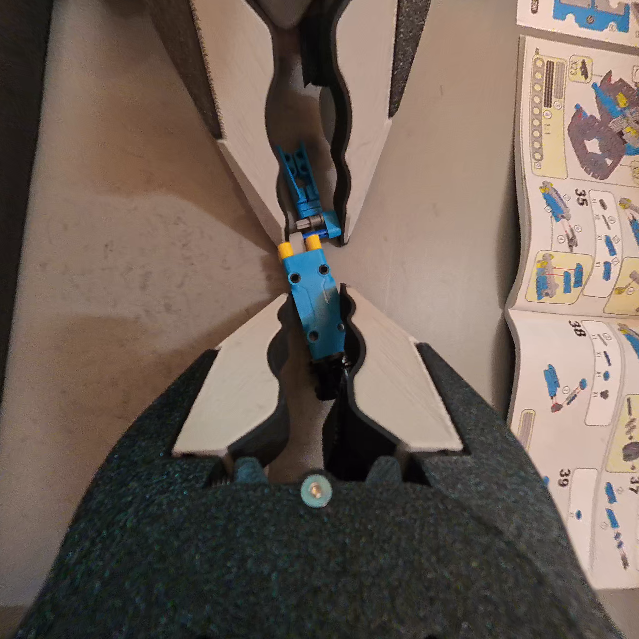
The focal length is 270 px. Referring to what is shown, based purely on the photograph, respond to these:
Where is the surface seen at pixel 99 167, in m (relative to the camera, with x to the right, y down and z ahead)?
(-0.128, -0.088, 0.155)

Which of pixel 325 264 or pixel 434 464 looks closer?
pixel 434 464

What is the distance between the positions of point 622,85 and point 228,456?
325 millimetres

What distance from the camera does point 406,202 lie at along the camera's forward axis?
174 millimetres

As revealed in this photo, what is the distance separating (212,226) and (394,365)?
0.136 m

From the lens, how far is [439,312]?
0.175 meters

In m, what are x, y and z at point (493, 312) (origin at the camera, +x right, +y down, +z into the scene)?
(0.115, -0.005, 0.178)

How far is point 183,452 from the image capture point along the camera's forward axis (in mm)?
62

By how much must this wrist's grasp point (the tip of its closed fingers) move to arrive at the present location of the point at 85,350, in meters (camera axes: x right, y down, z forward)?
(-0.133, 0.033, 0.001)

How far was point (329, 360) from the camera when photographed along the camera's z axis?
0.471ft

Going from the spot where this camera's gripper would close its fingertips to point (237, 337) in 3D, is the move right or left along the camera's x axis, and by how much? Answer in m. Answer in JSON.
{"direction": "left", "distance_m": 0.029}

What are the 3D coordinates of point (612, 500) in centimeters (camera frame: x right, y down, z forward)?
(19.8, 12.2, 18.1)

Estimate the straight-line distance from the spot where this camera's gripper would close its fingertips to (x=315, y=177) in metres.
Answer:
0.075

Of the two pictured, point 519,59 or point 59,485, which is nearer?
point 59,485

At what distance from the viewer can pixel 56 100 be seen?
153mm

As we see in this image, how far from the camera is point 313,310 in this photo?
14.2 centimetres

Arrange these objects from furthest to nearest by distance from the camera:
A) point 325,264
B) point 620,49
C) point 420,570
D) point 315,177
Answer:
point 620,49, point 315,177, point 325,264, point 420,570

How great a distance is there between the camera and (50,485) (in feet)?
0.492

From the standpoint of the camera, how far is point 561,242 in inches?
6.52

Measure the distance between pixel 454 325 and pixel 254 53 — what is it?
169 mm

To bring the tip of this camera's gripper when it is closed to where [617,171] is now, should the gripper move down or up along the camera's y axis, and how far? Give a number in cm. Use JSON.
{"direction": "up", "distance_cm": 8.4}

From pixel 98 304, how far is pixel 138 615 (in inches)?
6.39

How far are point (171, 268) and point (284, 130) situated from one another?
109 mm

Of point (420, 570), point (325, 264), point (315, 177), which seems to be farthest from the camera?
point (315, 177)

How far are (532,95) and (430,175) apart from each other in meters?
0.090

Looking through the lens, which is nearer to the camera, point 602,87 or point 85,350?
point 85,350

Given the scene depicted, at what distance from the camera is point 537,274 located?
16.8 cm
